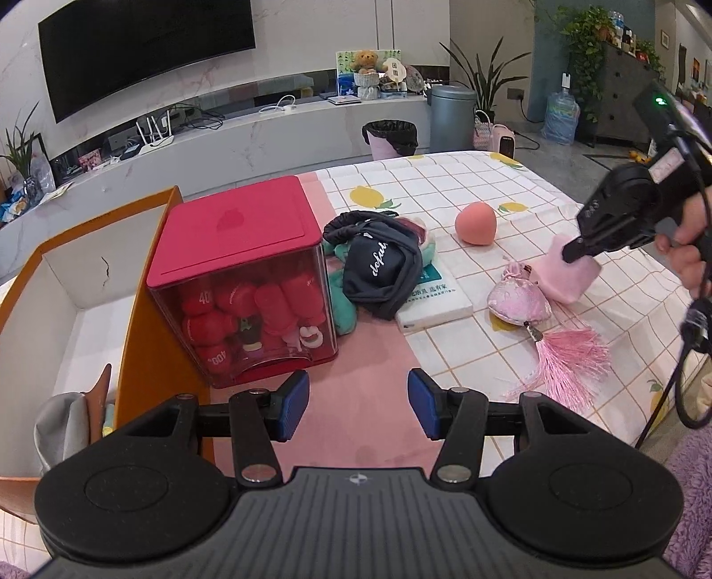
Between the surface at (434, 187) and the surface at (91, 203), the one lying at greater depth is the surface at (91, 203).
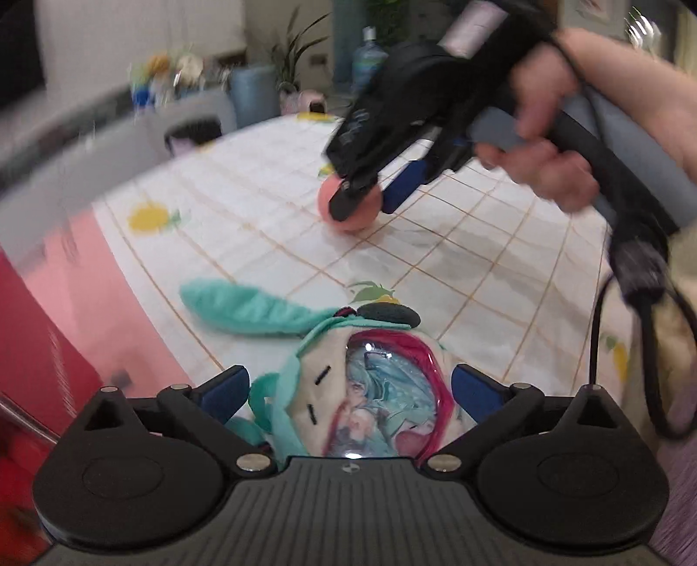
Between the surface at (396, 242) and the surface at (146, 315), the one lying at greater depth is the surface at (396, 242).
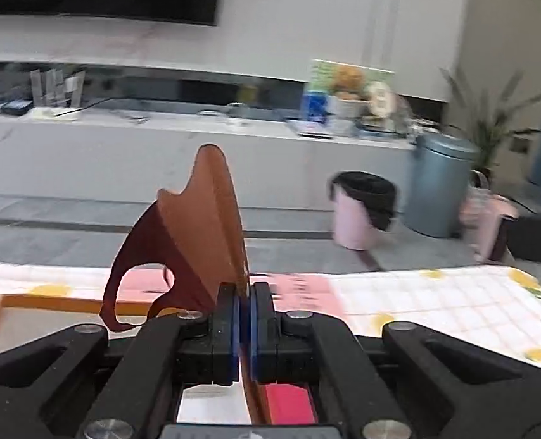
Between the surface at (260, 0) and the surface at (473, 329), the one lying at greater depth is the surface at (260, 0).
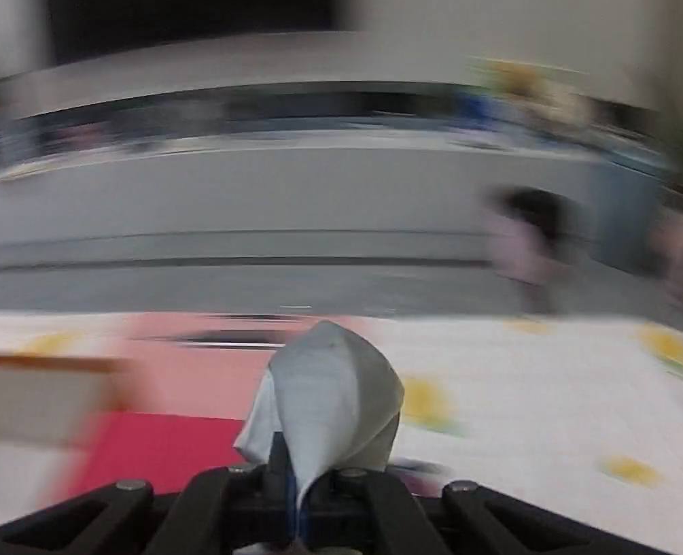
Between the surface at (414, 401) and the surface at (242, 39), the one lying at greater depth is the surface at (242, 39).
